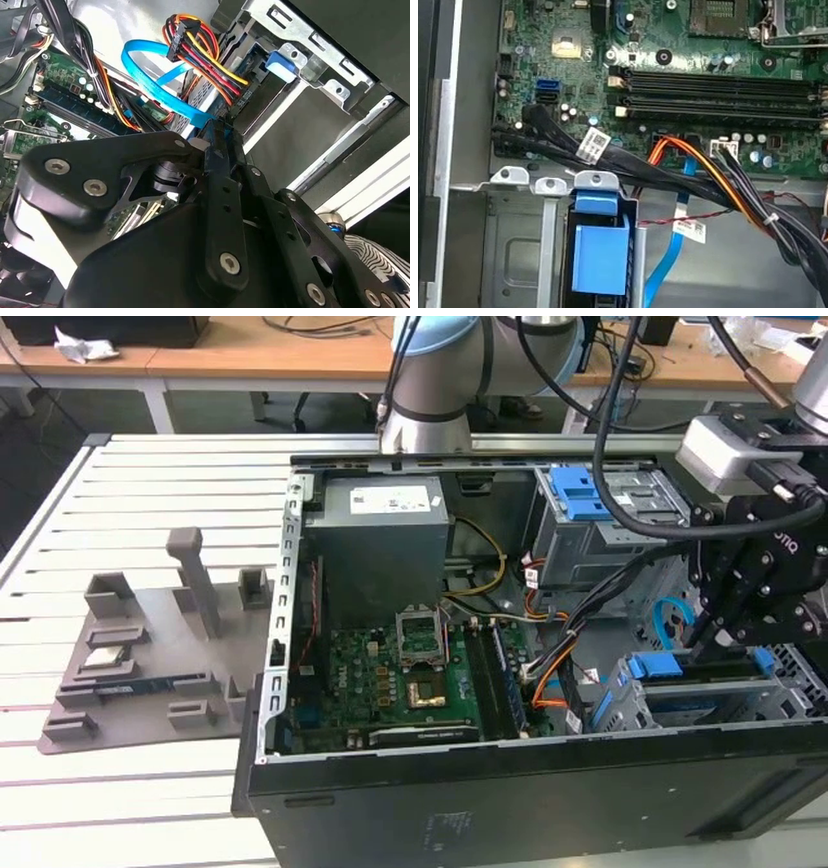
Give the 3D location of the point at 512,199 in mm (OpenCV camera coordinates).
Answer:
(-83, 34, 318)

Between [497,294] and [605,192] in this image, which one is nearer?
[605,192]

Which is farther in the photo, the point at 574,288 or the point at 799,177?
the point at 799,177

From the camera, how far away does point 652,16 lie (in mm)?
321

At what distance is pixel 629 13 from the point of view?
1.050 feet

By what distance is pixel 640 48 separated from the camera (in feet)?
1.046

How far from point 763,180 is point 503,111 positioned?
0.643ft

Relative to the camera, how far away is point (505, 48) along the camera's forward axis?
12.23 inches

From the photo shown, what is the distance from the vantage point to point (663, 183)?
25.4 centimetres

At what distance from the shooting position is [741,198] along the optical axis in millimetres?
259

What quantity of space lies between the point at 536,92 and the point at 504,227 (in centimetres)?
10.3

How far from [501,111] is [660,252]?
0.512 feet

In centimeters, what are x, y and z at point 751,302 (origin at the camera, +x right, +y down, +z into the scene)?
(9.6, 11.1, 32.8)

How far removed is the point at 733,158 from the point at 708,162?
20 mm

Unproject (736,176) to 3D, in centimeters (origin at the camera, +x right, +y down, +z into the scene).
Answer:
(6.8, 1.4, 26.8)

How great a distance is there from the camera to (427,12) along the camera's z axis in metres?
0.153

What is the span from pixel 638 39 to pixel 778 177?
0.468ft

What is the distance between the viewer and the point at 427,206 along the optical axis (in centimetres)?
15.2

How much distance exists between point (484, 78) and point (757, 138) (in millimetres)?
191

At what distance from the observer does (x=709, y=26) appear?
32.1 centimetres

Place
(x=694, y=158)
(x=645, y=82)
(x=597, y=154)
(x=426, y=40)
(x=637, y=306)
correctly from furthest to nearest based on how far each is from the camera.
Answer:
(x=645, y=82)
(x=694, y=158)
(x=597, y=154)
(x=637, y=306)
(x=426, y=40)

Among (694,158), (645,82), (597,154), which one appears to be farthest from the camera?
(645,82)

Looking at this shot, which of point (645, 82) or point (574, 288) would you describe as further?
point (645, 82)
